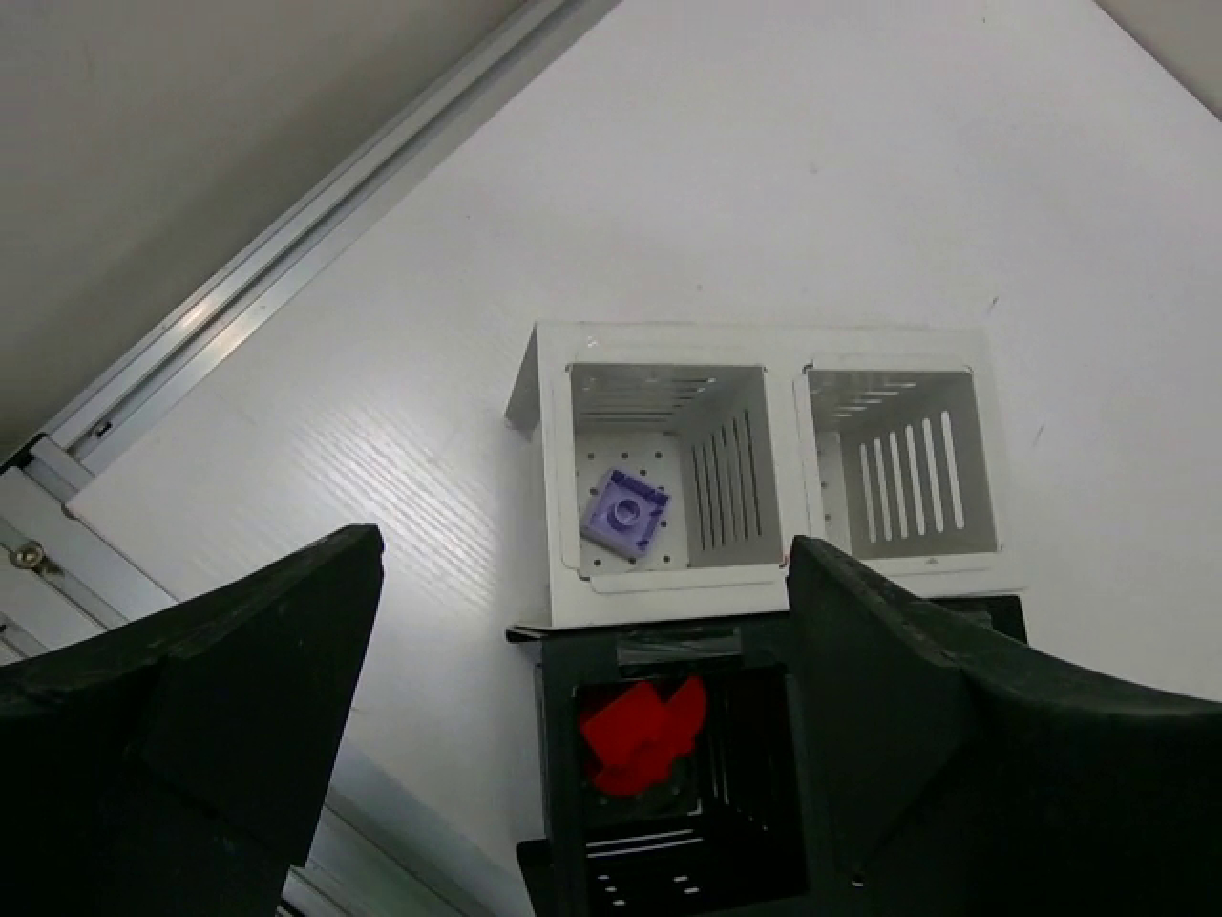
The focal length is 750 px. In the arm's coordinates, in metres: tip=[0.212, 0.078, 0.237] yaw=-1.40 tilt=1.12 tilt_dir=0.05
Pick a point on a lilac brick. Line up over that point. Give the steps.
Lilac brick: pixel (621, 516)
Going straight down, the gripper lands at: (486, 599)
Gap right in the picture ≈ 0.058 m
Gap up in the picture ≈ 0.039 m
Picture right, in the arm's axes = (cos(yaw), sin(yaw)) = (cos(-1.40), sin(-1.40)) = (0.170, -0.985)
Picture up, in the arm's axes = (-sin(yaw), cos(yaw)) = (0.985, 0.170)
Move = gap right * picture right + gap up * picture up = 0.058 * (0.170, -0.985) + 0.039 * (0.985, 0.170) = (0.048, -0.051) m
New position = tip + move = (0.212, 0.078) + (0.048, -0.051) = (0.260, 0.027) m
Distance to move = sqrt(0.048^2 + (-0.051)^2) = 0.070 m
Lined up to begin with (within 0.02 m)? 0.070 >= 0.02, so no
